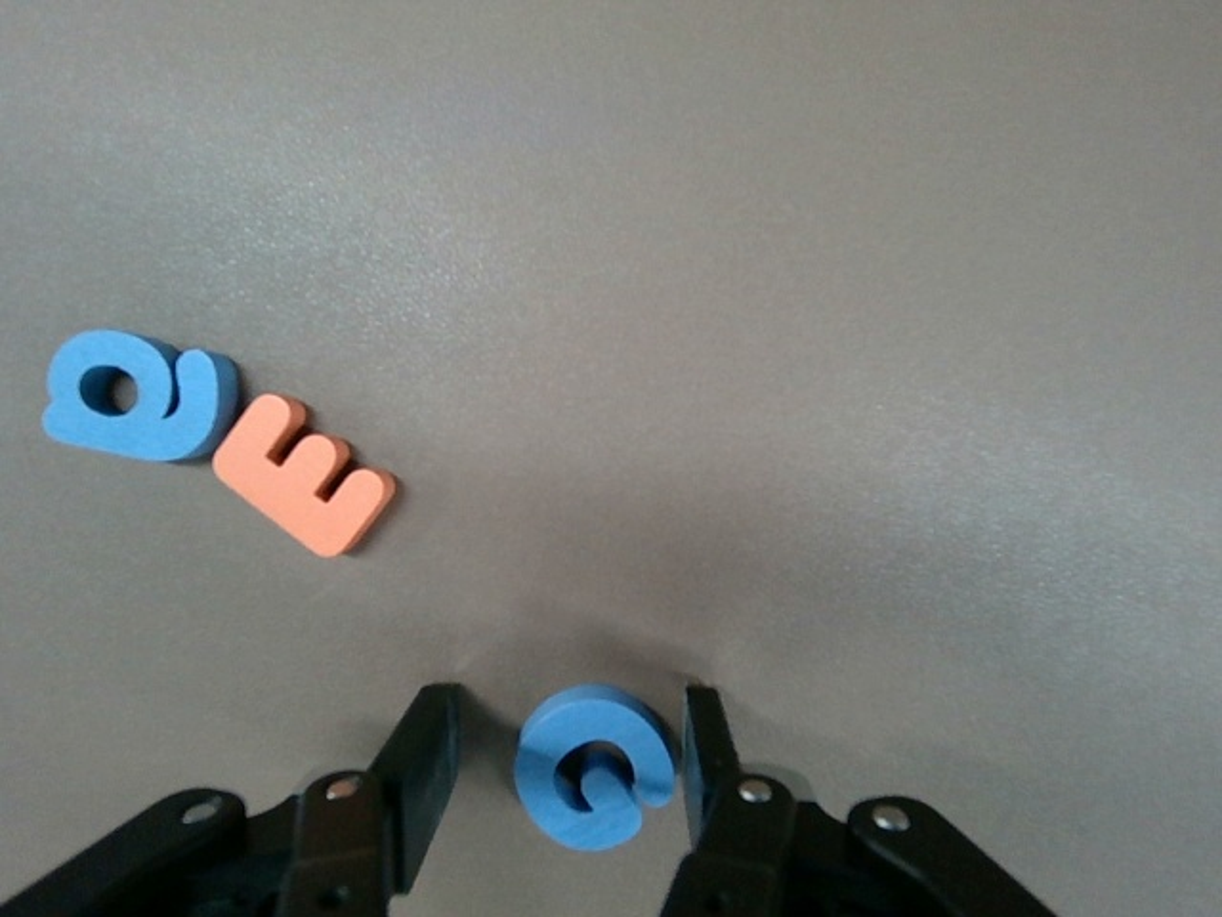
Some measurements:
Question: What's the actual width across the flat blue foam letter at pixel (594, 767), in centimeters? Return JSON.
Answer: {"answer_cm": 3.3}

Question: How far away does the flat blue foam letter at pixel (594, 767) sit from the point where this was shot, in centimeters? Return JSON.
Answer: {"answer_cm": 15.2}

